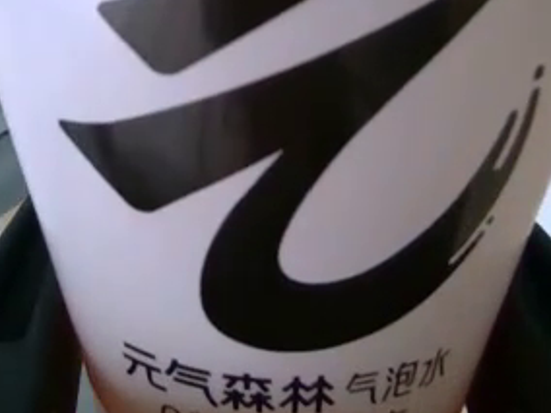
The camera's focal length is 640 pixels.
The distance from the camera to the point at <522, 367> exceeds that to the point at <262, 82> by three centimetres.
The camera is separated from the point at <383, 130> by six centimetres.
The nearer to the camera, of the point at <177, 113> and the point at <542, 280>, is the point at <177, 113>.
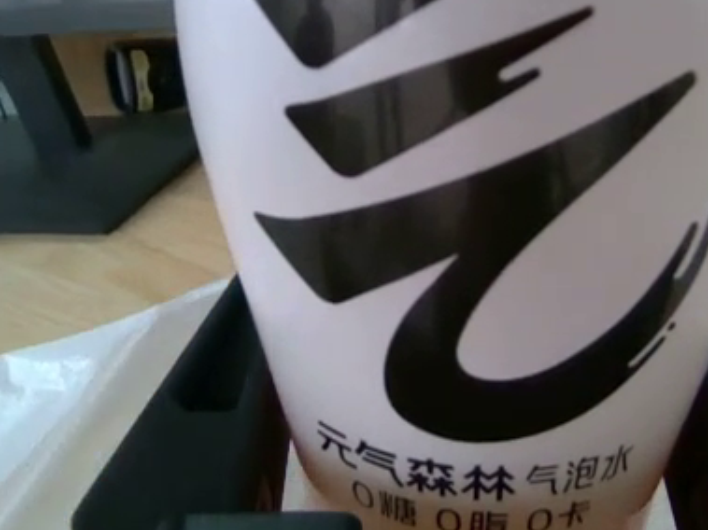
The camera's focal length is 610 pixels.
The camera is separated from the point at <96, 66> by fifty-two centimetres.
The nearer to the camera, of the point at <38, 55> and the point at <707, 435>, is the point at <707, 435>.
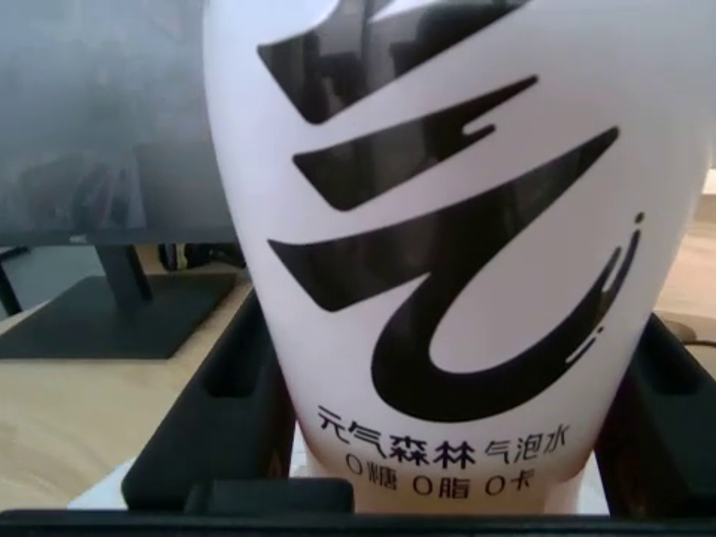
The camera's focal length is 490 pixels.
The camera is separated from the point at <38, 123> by forty-nine centimetres.
